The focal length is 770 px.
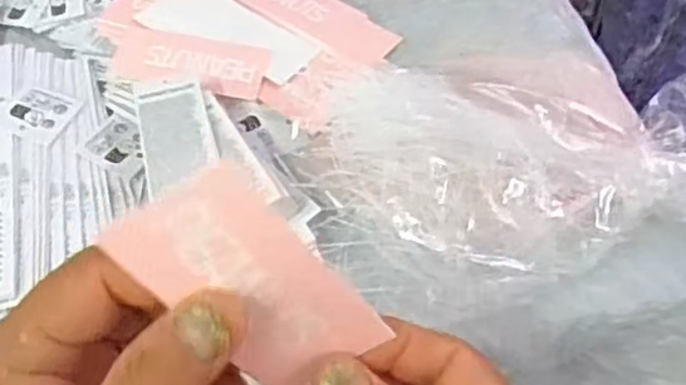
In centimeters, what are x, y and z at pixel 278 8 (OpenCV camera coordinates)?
(-4.4, -12.6, 51.8)

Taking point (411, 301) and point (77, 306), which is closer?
point (77, 306)

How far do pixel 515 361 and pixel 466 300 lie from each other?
0.05 metres

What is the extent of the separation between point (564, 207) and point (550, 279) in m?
0.04

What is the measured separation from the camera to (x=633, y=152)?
42.0 cm

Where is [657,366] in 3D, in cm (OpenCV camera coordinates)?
(18.8, 10.4, 46.2)

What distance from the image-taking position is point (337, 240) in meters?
0.42

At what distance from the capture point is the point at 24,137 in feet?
1.46

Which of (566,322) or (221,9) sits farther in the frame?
(221,9)

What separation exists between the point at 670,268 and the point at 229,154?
254 millimetres

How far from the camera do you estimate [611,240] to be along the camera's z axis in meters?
0.41

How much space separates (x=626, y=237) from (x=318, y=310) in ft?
0.81

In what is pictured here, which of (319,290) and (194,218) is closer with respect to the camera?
(194,218)

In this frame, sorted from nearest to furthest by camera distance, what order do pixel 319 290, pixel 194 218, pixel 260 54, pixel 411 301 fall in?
pixel 194 218 → pixel 319 290 → pixel 411 301 → pixel 260 54

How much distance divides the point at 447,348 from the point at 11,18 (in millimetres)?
394

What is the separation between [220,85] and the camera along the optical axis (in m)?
0.47

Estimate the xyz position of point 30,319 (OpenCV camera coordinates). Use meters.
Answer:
(-0.087, 0.035, 0.215)

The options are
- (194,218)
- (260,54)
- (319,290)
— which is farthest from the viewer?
(260,54)

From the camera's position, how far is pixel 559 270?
1.338 feet

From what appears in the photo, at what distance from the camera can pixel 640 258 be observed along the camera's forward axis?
1.395 ft

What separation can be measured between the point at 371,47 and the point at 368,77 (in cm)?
7.4

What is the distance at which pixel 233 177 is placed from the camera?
199 millimetres

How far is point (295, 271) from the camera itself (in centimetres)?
22.0
